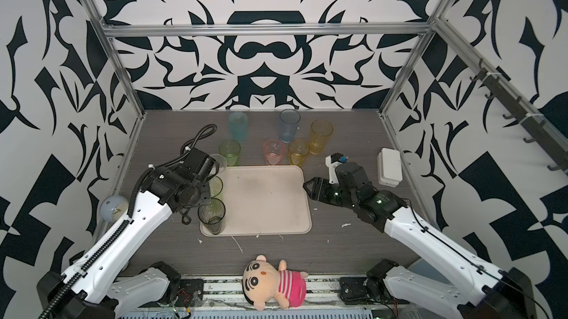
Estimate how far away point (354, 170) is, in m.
0.602
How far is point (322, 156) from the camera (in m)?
1.074
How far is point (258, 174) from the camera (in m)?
1.021
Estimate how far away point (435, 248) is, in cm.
47.3
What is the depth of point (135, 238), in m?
0.437
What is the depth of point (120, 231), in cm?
43.0
